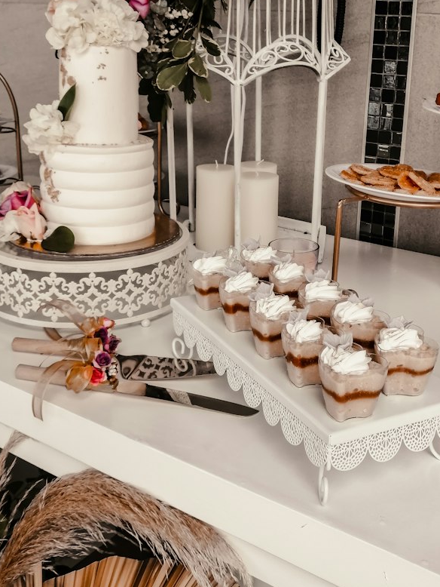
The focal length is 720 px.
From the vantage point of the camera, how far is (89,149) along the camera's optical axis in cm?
110

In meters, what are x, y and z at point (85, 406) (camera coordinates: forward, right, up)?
(0.97, -0.17, -0.14)

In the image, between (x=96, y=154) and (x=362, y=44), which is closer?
(x=96, y=154)

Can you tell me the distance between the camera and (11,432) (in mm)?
1093

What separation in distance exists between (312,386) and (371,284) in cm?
55

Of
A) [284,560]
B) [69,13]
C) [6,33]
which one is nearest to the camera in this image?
[284,560]

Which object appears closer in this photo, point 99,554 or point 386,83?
point 99,554

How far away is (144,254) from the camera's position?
113 centimetres

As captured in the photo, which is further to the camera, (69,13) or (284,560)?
(69,13)

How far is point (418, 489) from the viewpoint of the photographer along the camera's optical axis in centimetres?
78

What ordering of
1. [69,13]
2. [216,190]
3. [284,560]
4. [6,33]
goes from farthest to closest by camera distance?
[6,33]
[216,190]
[69,13]
[284,560]

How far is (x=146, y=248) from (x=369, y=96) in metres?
0.66

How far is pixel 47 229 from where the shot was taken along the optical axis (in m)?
1.15

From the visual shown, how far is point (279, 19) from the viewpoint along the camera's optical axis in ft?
4.17

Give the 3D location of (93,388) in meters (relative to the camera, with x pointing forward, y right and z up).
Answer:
(0.99, -0.17, -0.12)

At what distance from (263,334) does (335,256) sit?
42 cm

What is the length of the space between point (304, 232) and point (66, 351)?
2.07 ft

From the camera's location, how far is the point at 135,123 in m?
1.15

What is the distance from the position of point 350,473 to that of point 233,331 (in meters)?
0.25

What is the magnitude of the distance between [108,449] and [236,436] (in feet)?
0.52

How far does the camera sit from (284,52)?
1260mm

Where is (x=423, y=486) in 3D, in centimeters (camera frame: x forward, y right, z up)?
(78, 22, -20)

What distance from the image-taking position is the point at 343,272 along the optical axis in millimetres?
1381
